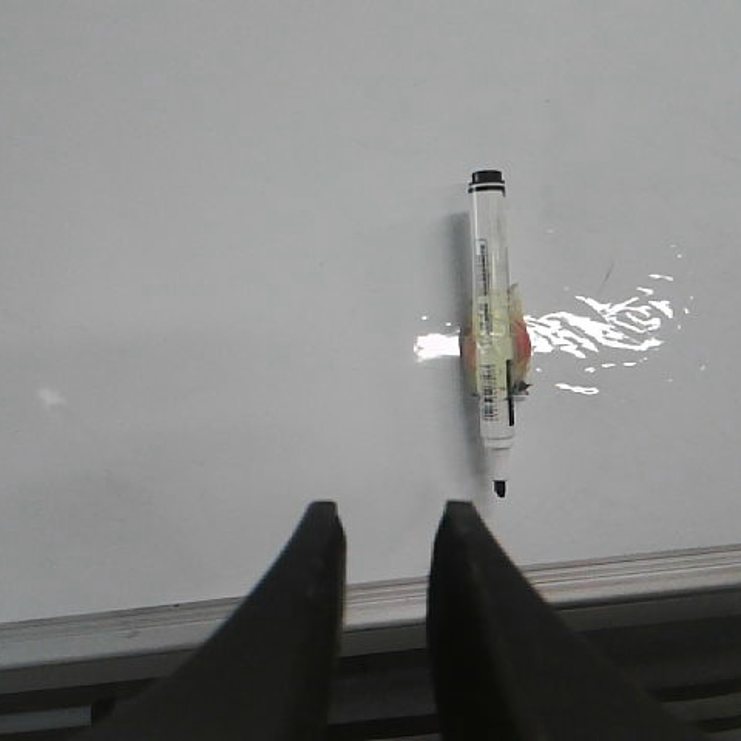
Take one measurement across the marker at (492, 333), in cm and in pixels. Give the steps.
True size ≈ 13.6 cm
Endpoints: (483, 170), (502, 495)
Size in pixels = √((502 - 483)² + (495 - 170)²) = 326 px
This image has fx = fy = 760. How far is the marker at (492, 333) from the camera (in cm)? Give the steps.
Distance from the camera = focal length · true size / size in pixels = 760 · 13.6 / 326 = 31.7 cm
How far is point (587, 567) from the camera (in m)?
0.34
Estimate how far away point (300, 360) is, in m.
0.34
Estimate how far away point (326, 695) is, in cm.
10.0
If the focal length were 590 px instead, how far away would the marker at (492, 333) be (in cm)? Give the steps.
Distance from the camera = focal length · true size / size in pixels = 590 · 13.6 / 326 = 24.6 cm
